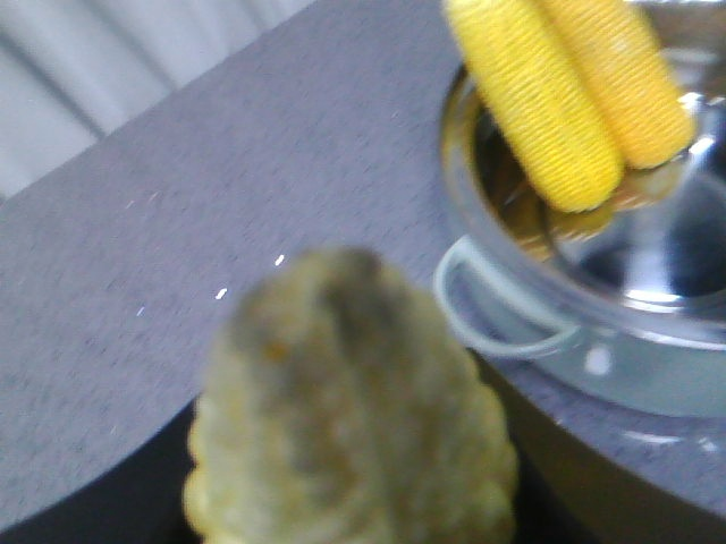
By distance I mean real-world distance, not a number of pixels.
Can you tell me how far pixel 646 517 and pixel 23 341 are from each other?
1.783 ft

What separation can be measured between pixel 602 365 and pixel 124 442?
343 mm

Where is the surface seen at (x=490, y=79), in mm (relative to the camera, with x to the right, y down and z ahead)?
(73, -88, 296)

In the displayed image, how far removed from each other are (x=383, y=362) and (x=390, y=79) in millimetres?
504

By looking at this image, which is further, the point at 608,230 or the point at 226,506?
the point at 608,230

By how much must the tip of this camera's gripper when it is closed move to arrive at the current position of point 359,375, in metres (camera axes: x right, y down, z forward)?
(0.001, -0.015, -0.054)

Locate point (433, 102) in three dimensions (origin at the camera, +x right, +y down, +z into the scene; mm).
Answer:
(76, -131, 512)

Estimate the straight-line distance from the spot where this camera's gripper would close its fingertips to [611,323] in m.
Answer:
0.17

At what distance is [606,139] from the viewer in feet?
1.08

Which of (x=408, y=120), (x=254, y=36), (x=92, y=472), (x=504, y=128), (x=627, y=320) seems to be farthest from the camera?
(x=254, y=36)

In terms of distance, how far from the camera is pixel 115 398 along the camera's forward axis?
1.464 feet

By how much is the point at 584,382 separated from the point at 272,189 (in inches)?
12.39

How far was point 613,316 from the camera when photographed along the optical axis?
24.4cm

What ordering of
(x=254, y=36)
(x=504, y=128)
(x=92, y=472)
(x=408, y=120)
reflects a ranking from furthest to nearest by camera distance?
(x=254, y=36) → (x=408, y=120) → (x=92, y=472) → (x=504, y=128)

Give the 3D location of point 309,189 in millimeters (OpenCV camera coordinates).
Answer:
(-37, -50, 499)

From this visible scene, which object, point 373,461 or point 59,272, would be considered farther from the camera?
point 59,272

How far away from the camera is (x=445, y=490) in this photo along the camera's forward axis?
7.0 cm

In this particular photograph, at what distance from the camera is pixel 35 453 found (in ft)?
1.45

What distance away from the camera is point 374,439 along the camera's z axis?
6.7cm

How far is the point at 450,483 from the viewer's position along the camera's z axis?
0.232 ft

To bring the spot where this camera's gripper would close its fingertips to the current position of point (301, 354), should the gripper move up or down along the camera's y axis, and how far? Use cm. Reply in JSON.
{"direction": "up", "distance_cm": 1.8}

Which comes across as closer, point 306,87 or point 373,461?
point 373,461

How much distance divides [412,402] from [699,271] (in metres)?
0.34

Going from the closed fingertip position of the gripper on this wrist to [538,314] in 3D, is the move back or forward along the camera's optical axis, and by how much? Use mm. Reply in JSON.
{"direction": "forward", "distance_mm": 137}

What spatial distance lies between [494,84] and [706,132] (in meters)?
0.17

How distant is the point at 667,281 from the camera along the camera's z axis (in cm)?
34.7

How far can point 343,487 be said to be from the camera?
2.57 inches
